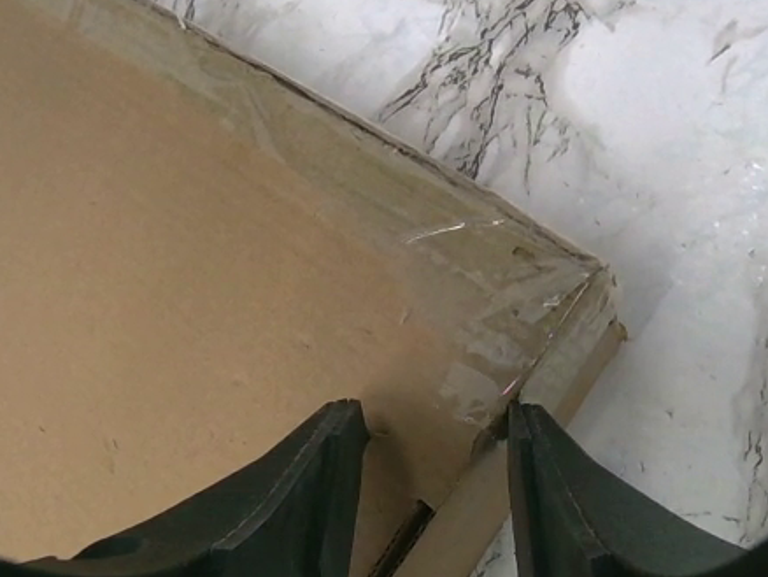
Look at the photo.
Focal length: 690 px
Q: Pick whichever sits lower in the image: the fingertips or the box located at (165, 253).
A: In the image, the fingertips appear lower than the box located at (165, 253).
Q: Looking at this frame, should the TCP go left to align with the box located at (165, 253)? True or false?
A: true
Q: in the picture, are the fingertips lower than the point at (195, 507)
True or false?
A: False.
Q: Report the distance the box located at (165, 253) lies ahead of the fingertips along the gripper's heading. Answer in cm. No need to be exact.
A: Around 5cm forward.
